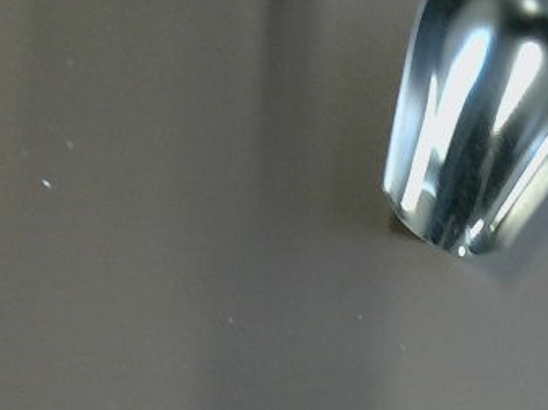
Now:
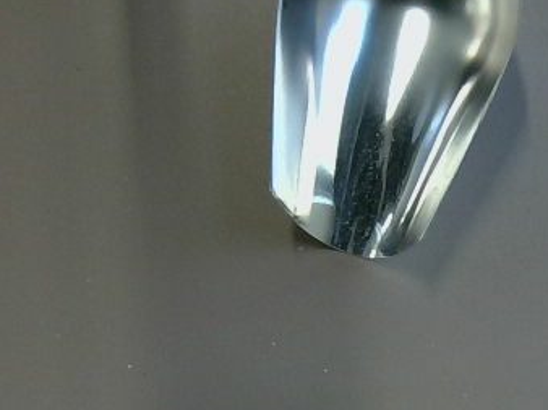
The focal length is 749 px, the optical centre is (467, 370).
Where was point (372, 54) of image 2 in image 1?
[489, 76]
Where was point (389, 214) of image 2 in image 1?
[480, 219]
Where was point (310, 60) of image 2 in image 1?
[435, 76]
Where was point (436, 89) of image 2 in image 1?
[541, 114]
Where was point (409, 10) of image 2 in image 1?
[525, 43]
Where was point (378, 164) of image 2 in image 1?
[476, 174]
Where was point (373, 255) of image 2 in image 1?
[462, 253]
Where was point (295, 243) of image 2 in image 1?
[391, 233]
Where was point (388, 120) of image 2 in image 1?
[492, 137]
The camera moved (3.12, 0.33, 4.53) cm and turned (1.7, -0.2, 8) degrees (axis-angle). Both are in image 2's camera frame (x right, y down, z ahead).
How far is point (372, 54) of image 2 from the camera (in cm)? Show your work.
In image 1: (489, 76)
Lens distortion: small
Corrected for the turn = (489, 76) rotated by (-1.7, 0.2, -8) degrees = (452, 101)
Disparity in x = 452 − 372 = 80 px
Pixels from centre = 452 − 467 = -15 px
Depth = (focal length × move right − pixels from centre × move ahead) ÷ disparity = (749 × 3.12 − (-15) × 4.53) ÷ 80 = (2336.88 − (-67.95)) ÷ 80 = 2404.83 ÷ 80 = 30.1 cm
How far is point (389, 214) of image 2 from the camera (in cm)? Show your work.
In image 1: (480, 219)
Lens distortion: small
Corrected for the turn = (480, 219) rotated by (-1.7, 0.2, -8) degrees = (463, 241)
Disparity in x = 463 − 389 = 74 px
Pixels from centre = 463 − 467 = -4 px
Depth = (focal length × move right − pixels from centre × move ahead) ÷ disparity = (749 × 3.12 − (-4) × 4.53) ÷ 74 = (2336.88 − (-18.12)) ÷ 74 = 2355 ÷ 74 = 31.8 cm
